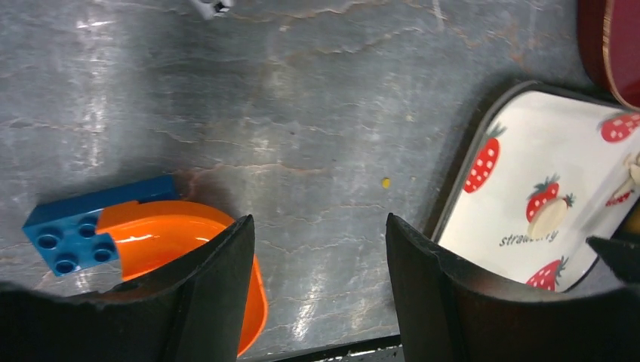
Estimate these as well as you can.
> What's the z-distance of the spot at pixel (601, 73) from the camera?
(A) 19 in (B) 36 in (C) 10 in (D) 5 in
(C)
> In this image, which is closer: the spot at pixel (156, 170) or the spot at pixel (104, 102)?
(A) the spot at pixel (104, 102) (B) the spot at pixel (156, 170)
(A)
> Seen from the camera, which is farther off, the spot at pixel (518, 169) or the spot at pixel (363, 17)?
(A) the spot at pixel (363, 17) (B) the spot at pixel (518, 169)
(B)
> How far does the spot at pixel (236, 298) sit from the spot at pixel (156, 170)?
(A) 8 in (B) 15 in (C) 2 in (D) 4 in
(D)
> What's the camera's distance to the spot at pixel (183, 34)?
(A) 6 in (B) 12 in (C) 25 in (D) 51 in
(A)
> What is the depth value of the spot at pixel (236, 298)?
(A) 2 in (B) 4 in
(B)
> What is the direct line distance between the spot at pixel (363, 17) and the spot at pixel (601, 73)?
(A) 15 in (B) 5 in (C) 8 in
(C)
